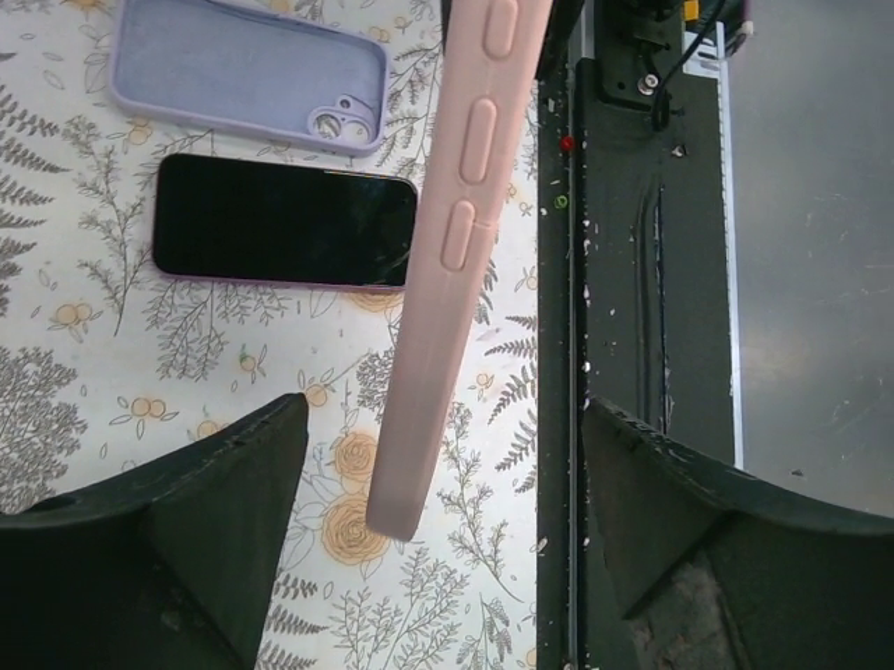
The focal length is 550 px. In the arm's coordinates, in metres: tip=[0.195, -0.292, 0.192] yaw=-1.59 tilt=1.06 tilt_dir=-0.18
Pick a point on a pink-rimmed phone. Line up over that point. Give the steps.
Pink-rimmed phone: pixel (495, 35)
Spot straight below the gripper: (359, 421)
Error right in the image ≈ -0.019 m, after correcting for the viewing angle (in raw pixels, the point is right of the landing spot)
Error up in the image ≈ 0.042 m
Image right, in the arm's axes = (cos(yaw), sin(yaw)) = (cos(-1.59), sin(-1.59)) = (-0.019, -1.000)
Image up, in the arm's axes = (-sin(yaw), cos(yaw)) = (1.000, -0.019)
Move = error right · image right + error up · image up = -0.019 · (-0.019, -1.000) + 0.042 · (1.000, -0.019) = (0.042, 0.018) m
Target = tip + move = (0.195, -0.292) + (0.042, 0.018) = (0.237, -0.274) m
Distance to move = √(0.042² + 0.018²) = 0.046 m
Lined up before moving (within 0.02 m)? 0.046 ≥ 0.02, so no
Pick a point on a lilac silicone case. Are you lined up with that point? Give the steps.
Lilac silicone case: pixel (213, 63)
Spot straight below the gripper: (359, 421)
Error right in the image ≈ -0.095 m
Error up in the image ≈ 0.204 m
Image right, in the arm's axes = (cos(yaw), sin(yaw)) = (cos(-1.59), sin(-1.59)) = (-0.019, -1.000)
Image up, in the arm's axes = (-sin(yaw), cos(yaw)) = (1.000, -0.019)
Move = error right · image right + error up · image up = -0.095 · (-0.019, -1.000) + 0.204 · (1.000, -0.019) = (0.206, 0.091) m
Target = tip + move = (0.195, -0.292) + (0.206, 0.091) = (0.401, -0.201) m
Distance to move = √(0.206² + 0.091²) = 0.225 m
Lined up (within 0.02 m)? 0.225 ≥ 0.02, so no
